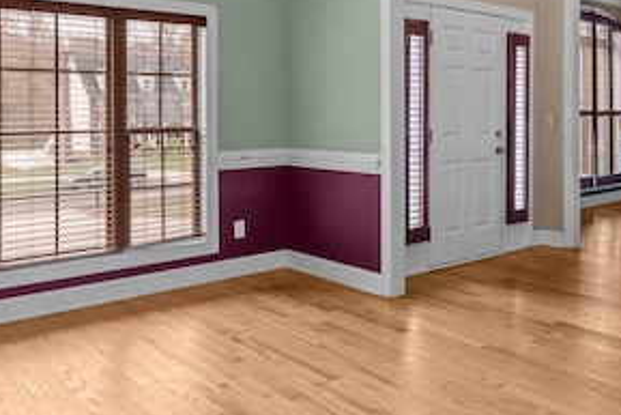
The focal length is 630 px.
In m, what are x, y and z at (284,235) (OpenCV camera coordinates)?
(-0.19, 0.21, 5.31)

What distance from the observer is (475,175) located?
212 inches

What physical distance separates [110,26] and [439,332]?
2957mm

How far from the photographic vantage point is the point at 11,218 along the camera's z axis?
164 inches

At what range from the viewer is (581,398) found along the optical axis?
2735 mm

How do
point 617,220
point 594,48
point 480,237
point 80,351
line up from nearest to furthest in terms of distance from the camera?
point 80,351 → point 480,237 → point 617,220 → point 594,48

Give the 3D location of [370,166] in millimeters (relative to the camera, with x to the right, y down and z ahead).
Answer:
(444, -302, 4430)

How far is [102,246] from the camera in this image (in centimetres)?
450

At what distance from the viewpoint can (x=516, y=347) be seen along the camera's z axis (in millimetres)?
3380

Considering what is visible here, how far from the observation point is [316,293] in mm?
4552

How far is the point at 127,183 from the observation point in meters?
4.55

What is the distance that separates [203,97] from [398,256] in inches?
74.3

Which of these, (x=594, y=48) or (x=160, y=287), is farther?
(x=594, y=48)

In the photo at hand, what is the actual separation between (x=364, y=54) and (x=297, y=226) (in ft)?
5.14

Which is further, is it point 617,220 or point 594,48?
point 594,48

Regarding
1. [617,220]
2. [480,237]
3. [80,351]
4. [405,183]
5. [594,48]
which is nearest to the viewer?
[80,351]

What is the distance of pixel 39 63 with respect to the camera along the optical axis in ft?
13.6

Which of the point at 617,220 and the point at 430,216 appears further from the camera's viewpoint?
the point at 617,220

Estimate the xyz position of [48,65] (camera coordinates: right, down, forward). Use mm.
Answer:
(-1670, -934, 4184)

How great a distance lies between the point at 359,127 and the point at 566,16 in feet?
8.45

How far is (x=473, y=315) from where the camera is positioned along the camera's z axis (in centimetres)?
396

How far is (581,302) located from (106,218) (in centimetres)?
329

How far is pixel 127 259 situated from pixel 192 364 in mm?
1460
